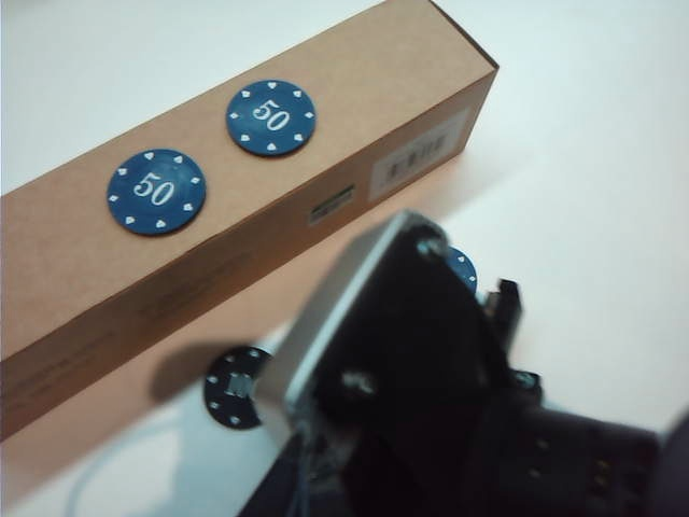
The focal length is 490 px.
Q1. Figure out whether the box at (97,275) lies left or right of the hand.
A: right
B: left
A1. B

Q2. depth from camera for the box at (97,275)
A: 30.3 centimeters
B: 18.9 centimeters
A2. B

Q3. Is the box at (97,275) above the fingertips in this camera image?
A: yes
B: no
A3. A

